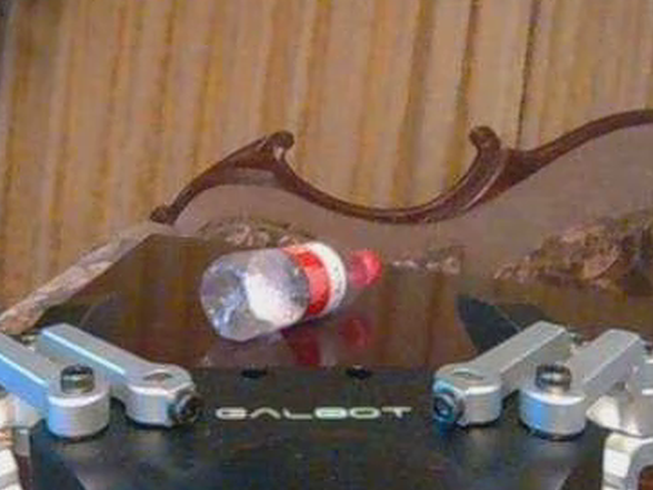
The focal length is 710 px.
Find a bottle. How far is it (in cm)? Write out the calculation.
Location: (257, 293)
Edge pixels: (280, 248), (302, 318)
Size in pixels = sqrt((302 - 280)^2 + (318 - 248)^2) = 73 px
Physical size ≈ 5.9 cm
Distance from the camera = focal length * physical size / size in pixels = 710 * 5.9 / 73 = 57.4 cm
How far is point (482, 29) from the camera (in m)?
2.409
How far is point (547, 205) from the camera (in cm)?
189.8
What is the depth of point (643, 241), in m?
1.671
